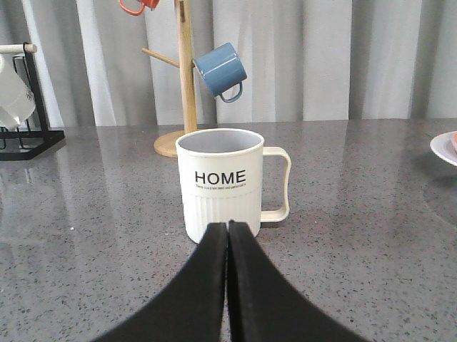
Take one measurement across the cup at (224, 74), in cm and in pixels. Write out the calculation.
True size ≈ 6.5 cm
Endpoints: (206, 84), (242, 65)
Size in the image = √((242 - 206)² + (84 - 65)²) = 41 px
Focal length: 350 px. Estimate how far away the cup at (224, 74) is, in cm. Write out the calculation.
Depth = focal length · true size / size in the image = 350 · 6.5 / 41 = 55.5 cm
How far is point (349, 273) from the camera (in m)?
0.289
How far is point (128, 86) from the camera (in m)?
0.762
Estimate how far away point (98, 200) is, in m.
0.432
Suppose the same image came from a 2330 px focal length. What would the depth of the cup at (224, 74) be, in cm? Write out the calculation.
Depth = focal length · true size / size in the image = 2330 · 6.5 / 41 = 369.4 cm
